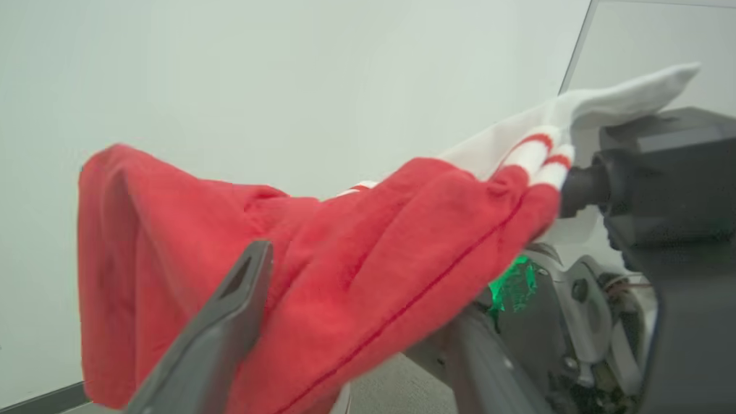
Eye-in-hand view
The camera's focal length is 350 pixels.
Prompt: Tell me if point (522, 35) is nearer to the camera than 700mm.
Response: no

Prompt: Tell me if point (213, 147) is nearer to the camera than 300mm.
Response: no

Prompt: Tell me if point (316, 1) is nearer to the camera than 1500mm.
Response: yes

